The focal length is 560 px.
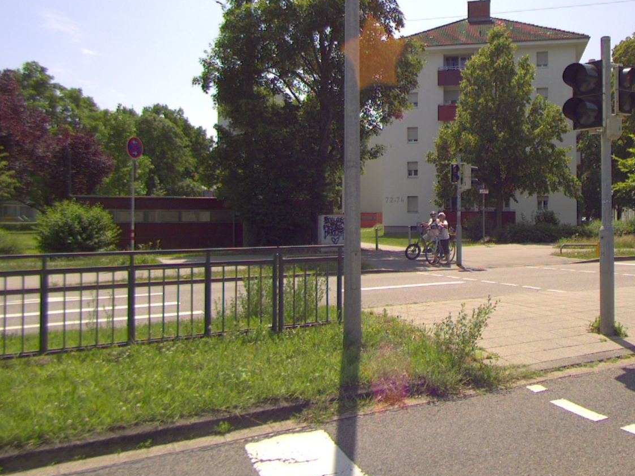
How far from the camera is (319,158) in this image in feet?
74.3

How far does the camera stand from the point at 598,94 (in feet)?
19.4

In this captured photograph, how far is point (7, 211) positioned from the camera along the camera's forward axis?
275 feet

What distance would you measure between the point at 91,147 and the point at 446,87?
2575 cm

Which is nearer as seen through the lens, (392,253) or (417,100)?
(392,253)

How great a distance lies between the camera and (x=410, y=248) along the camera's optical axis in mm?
17968

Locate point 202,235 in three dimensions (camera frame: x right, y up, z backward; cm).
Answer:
(-486, 16, -2534)

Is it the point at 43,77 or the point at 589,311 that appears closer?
the point at 589,311

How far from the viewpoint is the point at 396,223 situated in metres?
44.1

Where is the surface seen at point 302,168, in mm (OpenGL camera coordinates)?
(-577, 2741, -23098)

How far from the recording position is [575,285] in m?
10.1

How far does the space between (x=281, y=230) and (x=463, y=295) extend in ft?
50.4

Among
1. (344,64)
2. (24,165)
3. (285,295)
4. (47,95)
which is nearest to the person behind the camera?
(344,64)

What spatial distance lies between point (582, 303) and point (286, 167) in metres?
15.8

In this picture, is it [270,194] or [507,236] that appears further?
[507,236]

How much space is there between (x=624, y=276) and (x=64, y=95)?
236ft

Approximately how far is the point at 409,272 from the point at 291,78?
57.7 ft

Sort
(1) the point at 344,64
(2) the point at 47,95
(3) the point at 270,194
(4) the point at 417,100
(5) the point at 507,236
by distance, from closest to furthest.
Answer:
1. (1) the point at 344,64
2. (3) the point at 270,194
3. (5) the point at 507,236
4. (4) the point at 417,100
5. (2) the point at 47,95

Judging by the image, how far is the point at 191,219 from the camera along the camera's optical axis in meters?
25.1

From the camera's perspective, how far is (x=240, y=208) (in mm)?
22670

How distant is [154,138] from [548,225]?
52.8m

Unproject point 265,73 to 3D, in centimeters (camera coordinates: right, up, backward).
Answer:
(-238, 740, -2639)

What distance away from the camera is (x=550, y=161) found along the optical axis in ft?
96.1
